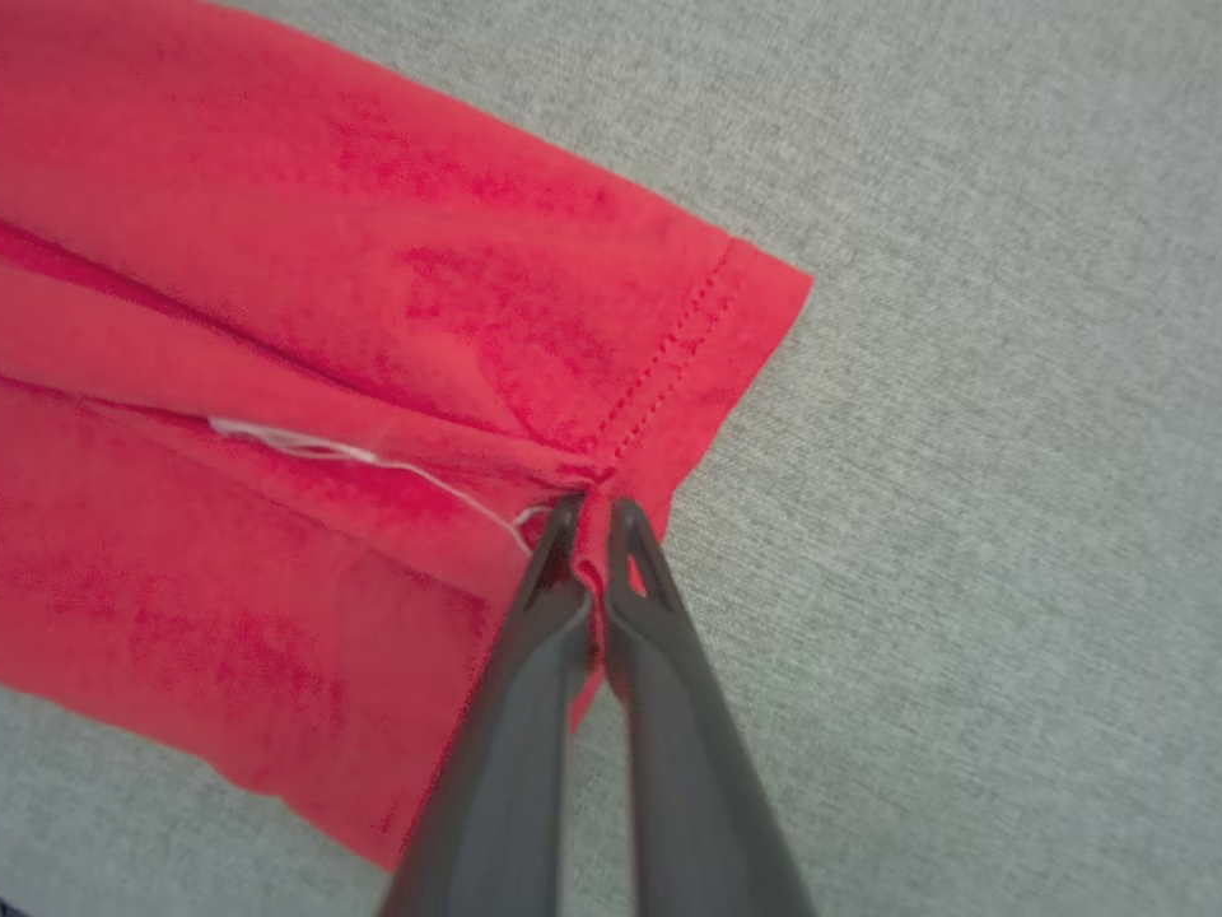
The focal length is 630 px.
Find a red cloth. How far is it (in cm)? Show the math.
Location: (135, 224)
Opposite edges: (33, 692), (331, 48)
Size in pixels = sqrt((331 - 33)^2 + (692 - 48)^2) = 710 px
Actual size ≈ 13.3 cm
Distance from the camera = focal length * actual size / size in pixels = 630 * 13.3 / 710 = 11.8 cm
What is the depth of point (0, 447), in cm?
11.4
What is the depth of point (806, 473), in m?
0.121
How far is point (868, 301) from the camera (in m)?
0.125
